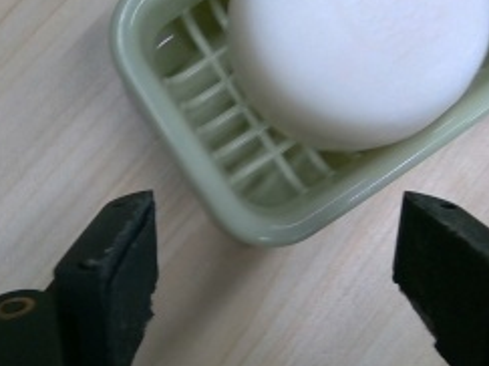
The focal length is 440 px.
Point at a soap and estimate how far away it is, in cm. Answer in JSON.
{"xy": [361, 39], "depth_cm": 10.2}
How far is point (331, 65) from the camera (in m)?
0.102
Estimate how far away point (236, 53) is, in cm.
10.9
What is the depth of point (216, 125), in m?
0.145
